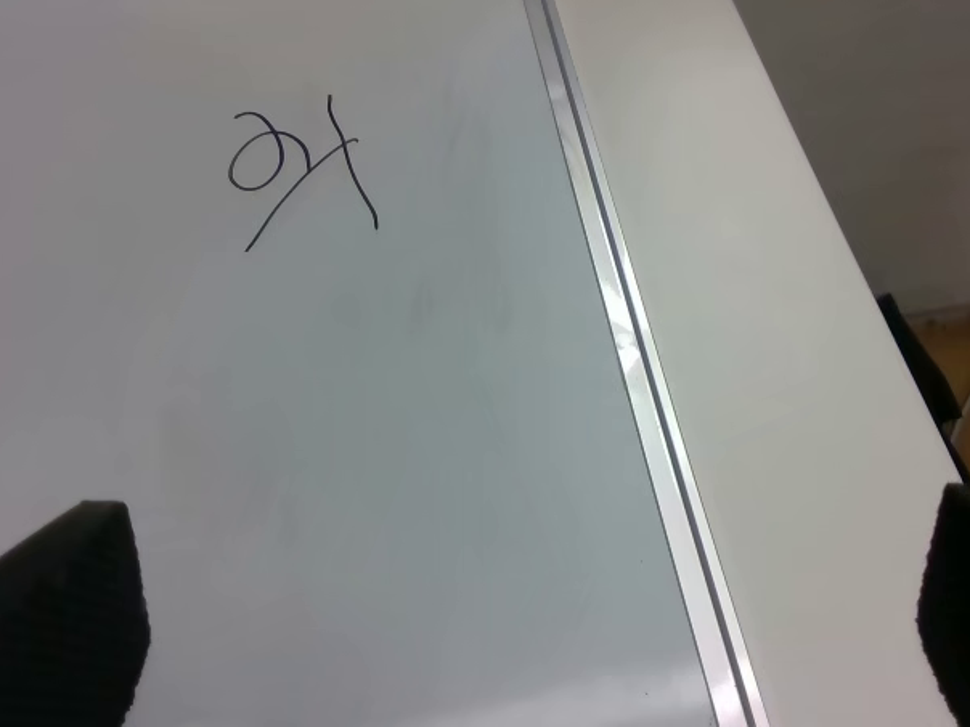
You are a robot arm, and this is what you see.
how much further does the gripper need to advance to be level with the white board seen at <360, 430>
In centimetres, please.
Roughly 30.3cm
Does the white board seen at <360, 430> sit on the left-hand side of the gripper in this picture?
Yes
